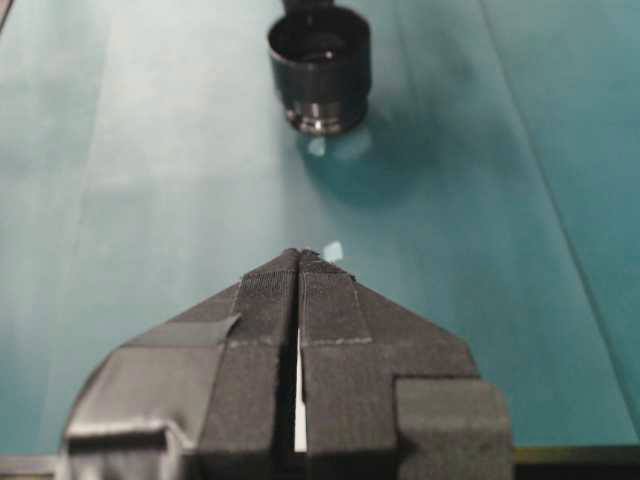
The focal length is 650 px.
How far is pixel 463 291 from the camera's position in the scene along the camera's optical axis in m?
0.40

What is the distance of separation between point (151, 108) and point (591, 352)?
373 millimetres

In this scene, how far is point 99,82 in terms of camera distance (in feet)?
1.82

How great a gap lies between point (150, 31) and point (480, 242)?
0.36m

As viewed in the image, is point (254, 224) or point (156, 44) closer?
point (254, 224)

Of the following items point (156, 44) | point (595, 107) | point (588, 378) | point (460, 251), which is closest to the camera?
point (588, 378)

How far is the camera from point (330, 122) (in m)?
0.46

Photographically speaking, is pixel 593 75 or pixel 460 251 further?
pixel 593 75

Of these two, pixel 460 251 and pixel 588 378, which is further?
pixel 460 251

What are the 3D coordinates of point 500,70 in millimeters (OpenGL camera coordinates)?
(142, 138, -502)

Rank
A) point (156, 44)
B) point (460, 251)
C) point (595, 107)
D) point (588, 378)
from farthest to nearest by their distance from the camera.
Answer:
point (156, 44), point (595, 107), point (460, 251), point (588, 378)

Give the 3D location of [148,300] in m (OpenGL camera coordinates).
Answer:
(-0.109, -0.033, -0.422)

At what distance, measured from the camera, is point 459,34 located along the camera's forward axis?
53.1 centimetres

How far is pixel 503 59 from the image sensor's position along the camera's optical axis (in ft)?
1.67

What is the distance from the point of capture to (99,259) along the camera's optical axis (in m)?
0.45

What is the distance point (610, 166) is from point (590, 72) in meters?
0.09

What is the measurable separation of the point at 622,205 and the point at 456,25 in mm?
214

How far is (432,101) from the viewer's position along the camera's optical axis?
19.36 inches

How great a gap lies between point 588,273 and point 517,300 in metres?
0.05

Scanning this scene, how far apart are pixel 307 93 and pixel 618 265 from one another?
226 millimetres

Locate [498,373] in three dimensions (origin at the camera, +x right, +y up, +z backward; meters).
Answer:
(0.102, -0.070, -0.365)

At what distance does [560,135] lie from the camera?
457 millimetres

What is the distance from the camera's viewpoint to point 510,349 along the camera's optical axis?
0.37m
